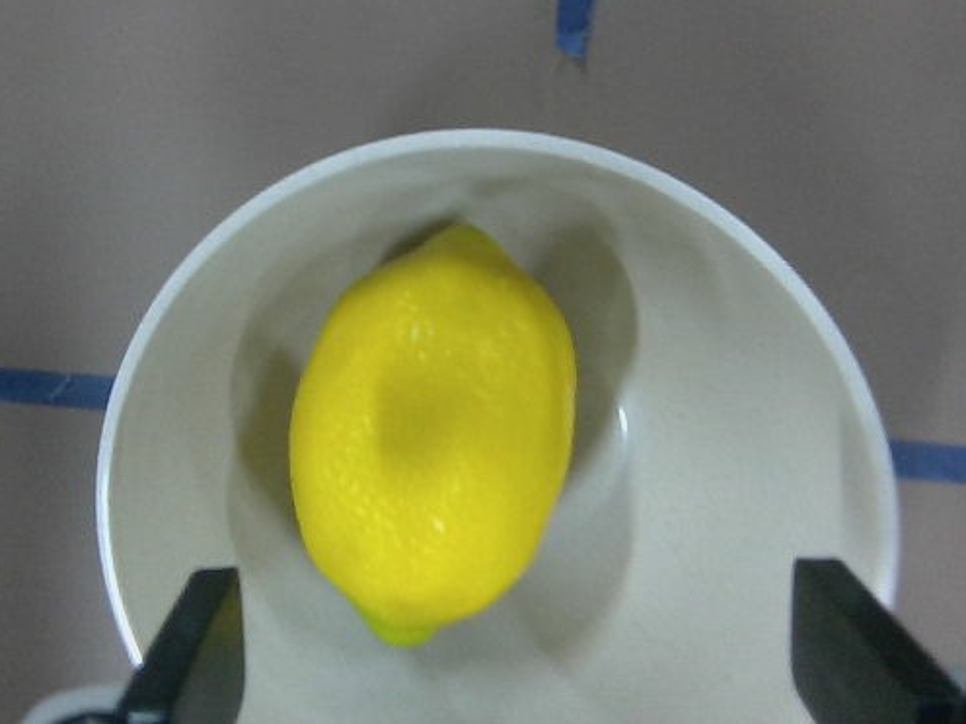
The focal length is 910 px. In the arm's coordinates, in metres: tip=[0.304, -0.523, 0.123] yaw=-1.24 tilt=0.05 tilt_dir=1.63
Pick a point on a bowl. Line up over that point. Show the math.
Bowl: pixel (733, 456)
Spot straight below the gripper: (507, 493)
Offset right in the picture ≈ 0.057 m
Offset up in the picture ≈ -0.001 m
Picture right, in the arm's axes = (cos(yaw), sin(yaw)) = (cos(-1.24), sin(-1.24)) = (0.325, -0.946)
Picture up, in the arm's axes = (-sin(yaw), cos(yaw)) = (0.946, 0.325)
Move = offset right × picture right + offset up × picture up = 0.057 × (0.325, -0.946) + (-0.001) × (0.946, 0.325) = (0.018, -0.054) m
Target = tip + move = (0.304, -0.523) + (0.018, -0.054) = (0.322, -0.577) m
Length of the move = √(0.018² + (-0.054)²) = 0.057 m
Already lined up (within 0.02 m)? 0.057 ≥ 0.02, so no
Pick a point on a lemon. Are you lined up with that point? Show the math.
Lemon: pixel (433, 403)
Spot straight below the gripper: (507, 493)
Offset right in the picture ≈ -0.016 m
Offset up in the picture ≈ 0.020 m
Picture right, in the arm's axes = (cos(yaw), sin(yaw)) = (cos(-1.24), sin(-1.24)) = (0.325, -0.946)
Picture up, in the arm's axes = (-sin(yaw), cos(yaw)) = (0.946, 0.325)
Move = offset right × picture right + offset up × picture up = -0.016 × (0.325, -0.946) + 0.020 × (0.946, 0.325) = (0.014, 0.022) m
Target = tip + move = (0.304, -0.523) + (0.014, 0.022) = (0.318, -0.501) m
Length of the move = √(0.014² + 0.022²) = 0.026 m
Lined up (within 0.02 m)? 0.026 ≥ 0.02, so no
